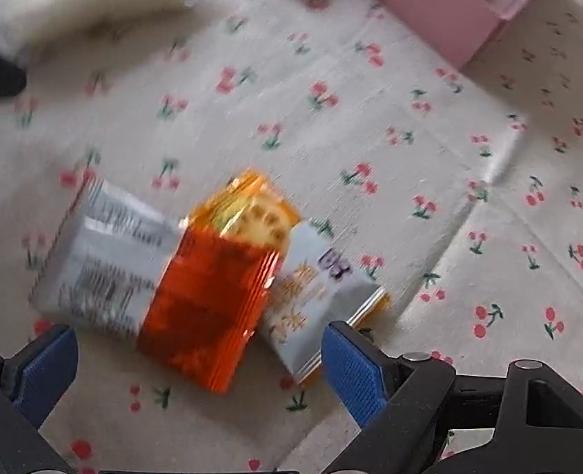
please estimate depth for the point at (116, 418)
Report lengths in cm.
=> 15.5 cm.
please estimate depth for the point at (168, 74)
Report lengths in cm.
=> 21.1 cm.
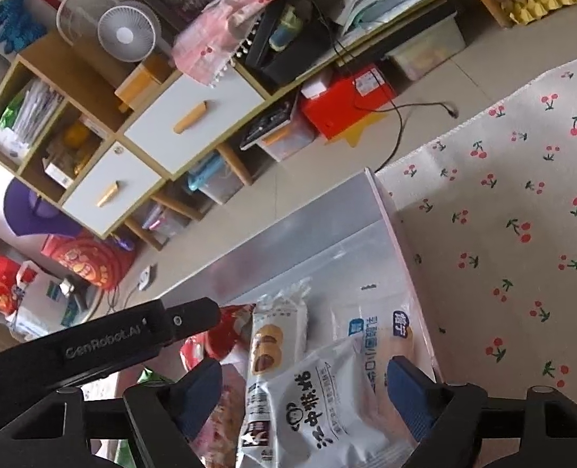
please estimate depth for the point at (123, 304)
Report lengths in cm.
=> 134.2 cm.
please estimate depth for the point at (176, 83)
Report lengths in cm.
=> 92.9 cm.
